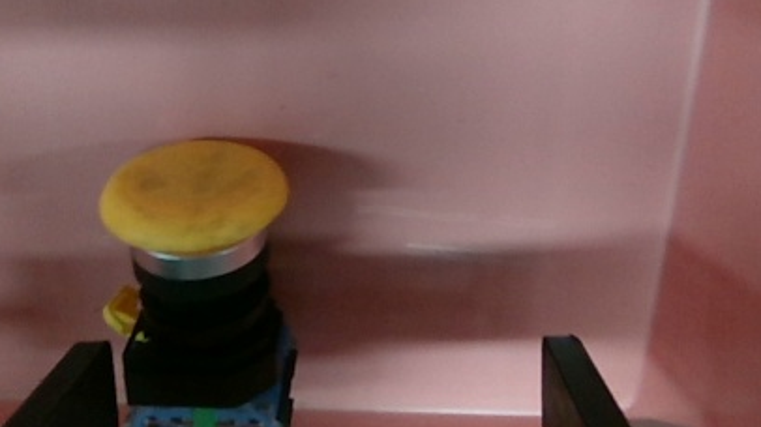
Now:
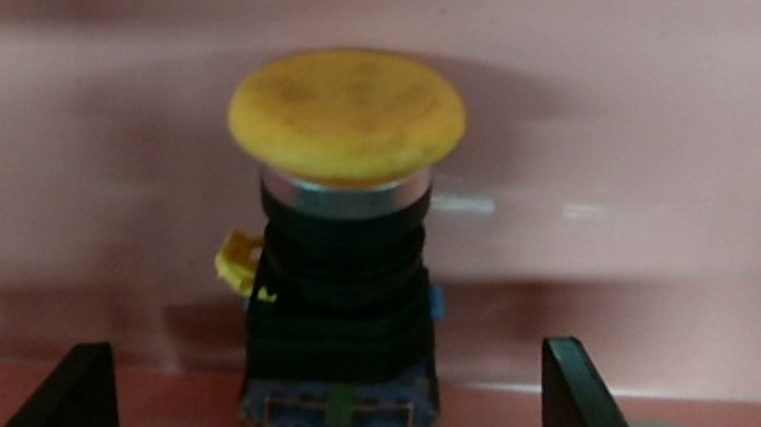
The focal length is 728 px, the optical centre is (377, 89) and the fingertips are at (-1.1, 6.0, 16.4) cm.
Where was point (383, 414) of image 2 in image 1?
out of view
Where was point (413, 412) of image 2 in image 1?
out of view
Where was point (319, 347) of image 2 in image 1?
[185, 375]
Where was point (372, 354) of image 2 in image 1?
[226, 384]
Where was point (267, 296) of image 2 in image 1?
[143, 338]
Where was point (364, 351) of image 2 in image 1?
[222, 378]
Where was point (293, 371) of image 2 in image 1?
[164, 399]
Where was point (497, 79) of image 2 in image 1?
[326, 157]
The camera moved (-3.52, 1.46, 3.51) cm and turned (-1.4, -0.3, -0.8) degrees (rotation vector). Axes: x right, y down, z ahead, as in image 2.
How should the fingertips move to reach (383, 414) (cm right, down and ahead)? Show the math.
Same point in image 1: out of view, so can't triangulate
Estimated depth ~ 15.2 cm
Right of the camera = (x - centre x) * depth / focal length = (383 - 377) * 15.2 / 728 = 0.1 cm
Down from the camera = (y - centre y) * depth / focal length = (414 - 89) * 15.2 / 728 = 6.8 cm
Offset = (right, down, depth) - fingertips = (0.1, 6.8, 15.2) - (-1.1, 6.0, 16.4) = (1.2, 0.8, -1.2) cm
Between the fingers? yes
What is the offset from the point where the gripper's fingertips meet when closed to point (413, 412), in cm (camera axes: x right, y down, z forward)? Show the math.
Same point in image 1: out of view, so can't triangulate
Estimated depth ~ 15.2 cm
Right of the camera = (x - centre x) * depth / focal length = (413 - 377) * 15.2 / 728 = 0.8 cm
Down from the camera = (y - centre y) * depth / focal length = (412 - 89) * 15.2 / 728 = 6.7 cm
Offset = (right, down, depth) - fingertips = (0.8, 6.7, 15.2) - (-1.1, 6.0, 16.4) = (1.9, 0.7, -1.2) cm
Between the fingers? yes
